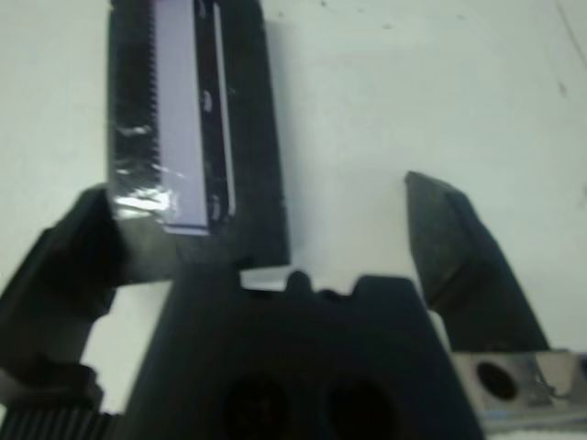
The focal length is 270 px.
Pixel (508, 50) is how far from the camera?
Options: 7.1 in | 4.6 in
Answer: 4.6 in
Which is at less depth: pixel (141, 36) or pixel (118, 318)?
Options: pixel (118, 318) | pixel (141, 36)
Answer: pixel (141, 36)
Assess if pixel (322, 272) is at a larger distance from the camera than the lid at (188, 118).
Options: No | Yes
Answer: Yes
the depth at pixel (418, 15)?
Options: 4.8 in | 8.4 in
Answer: 4.8 in
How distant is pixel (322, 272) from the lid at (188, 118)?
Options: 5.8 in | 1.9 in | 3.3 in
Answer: 3.3 in
